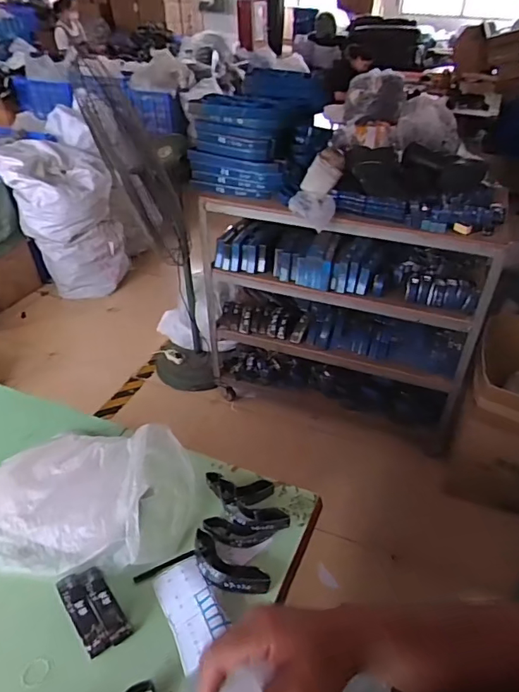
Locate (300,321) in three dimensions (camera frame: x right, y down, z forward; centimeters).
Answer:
(17.7, -10.5, 200.2)

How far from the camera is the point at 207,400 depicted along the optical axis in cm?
246.3

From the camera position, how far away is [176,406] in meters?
2.485

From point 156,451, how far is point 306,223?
89.7 cm

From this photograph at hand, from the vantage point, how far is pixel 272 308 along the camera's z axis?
6.887 feet

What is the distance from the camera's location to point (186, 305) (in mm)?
2450

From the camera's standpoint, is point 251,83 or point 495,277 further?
point 251,83

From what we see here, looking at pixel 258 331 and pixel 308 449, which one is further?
pixel 308 449

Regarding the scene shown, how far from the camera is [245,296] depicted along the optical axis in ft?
7.594

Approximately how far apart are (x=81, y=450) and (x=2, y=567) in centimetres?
25.6

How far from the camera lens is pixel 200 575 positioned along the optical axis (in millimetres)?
872

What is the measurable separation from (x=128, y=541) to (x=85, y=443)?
11.30 inches

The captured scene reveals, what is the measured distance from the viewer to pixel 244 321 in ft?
6.930

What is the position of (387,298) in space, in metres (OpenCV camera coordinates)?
(0.476, -0.174, 1.723)

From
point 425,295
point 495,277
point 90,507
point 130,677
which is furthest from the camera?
point 425,295

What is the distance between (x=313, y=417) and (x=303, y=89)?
54.13 inches

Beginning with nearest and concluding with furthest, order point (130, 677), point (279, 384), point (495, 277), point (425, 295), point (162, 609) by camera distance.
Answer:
point (130, 677)
point (162, 609)
point (495, 277)
point (425, 295)
point (279, 384)

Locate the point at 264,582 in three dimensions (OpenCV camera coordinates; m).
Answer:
(0.009, 0.440, 0.848)

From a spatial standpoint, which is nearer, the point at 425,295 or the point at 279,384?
the point at 425,295

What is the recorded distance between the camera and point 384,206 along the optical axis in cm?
152.0

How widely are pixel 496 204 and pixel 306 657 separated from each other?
1503mm

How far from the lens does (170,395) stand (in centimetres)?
248.5

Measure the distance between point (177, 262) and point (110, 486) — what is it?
1.411 meters
